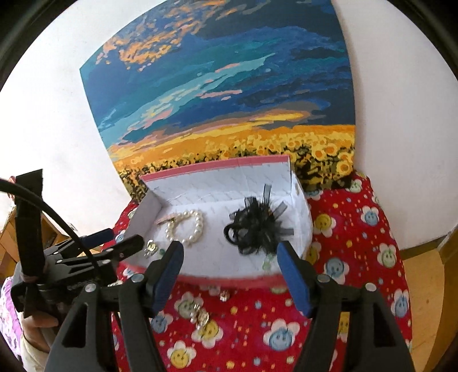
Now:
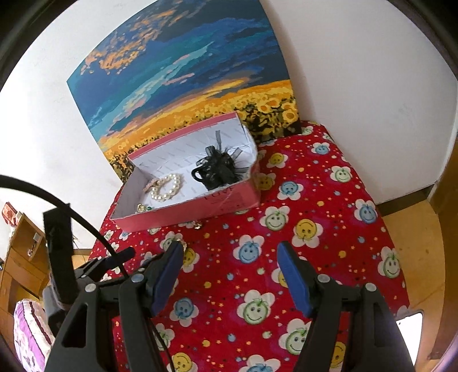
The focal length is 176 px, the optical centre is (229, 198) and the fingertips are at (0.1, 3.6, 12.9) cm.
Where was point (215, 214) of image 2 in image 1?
[247, 288]
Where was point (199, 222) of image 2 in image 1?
[226, 292]
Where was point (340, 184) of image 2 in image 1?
[385, 269]
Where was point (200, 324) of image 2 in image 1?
out of view
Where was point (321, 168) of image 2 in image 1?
[369, 246]
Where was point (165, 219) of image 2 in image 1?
[183, 278]
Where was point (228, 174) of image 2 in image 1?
[268, 239]
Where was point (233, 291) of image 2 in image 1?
out of view
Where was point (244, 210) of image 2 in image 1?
[282, 288]
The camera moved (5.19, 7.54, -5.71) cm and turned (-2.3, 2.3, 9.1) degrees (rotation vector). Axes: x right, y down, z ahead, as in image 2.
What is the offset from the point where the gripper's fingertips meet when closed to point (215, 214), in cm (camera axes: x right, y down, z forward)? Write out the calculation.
Same point in image 1: (247, 288)
Lens distortion: too large to triangulate
Depth by eye ≈ 25.8 cm
Right of the camera = (x - centre x) · depth / focal length = (215 - 229) · 25.8 / 176 = -2.1 cm
Down from the camera = (y - centre y) · depth / focal length = (214 - 198) · 25.8 / 176 = 2.3 cm
From the fingertips = (right, down, depth) - fingertips = (-2.1, 2.3, 25.8) - (0.1, 3.6, 12.9) = (-2.2, -1.3, 12.9) cm
Between the fingers? no
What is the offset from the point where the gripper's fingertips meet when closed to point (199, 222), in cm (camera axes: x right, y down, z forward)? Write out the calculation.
Same point in image 1: (226, 292)
Lens distortion: too large to triangulate
Depth by eye ≈ 26.5 cm
Right of the camera ≈ -4.6 cm
Down from the camera ≈ 3.8 cm
From the fingertips = (right, down, depth) - fingertips = (-4.6, 3.8, 26.5) - (0.1, 3.6, 12.9) = (-4.7, 0.2, 13.6) cm
Between the fingers? no
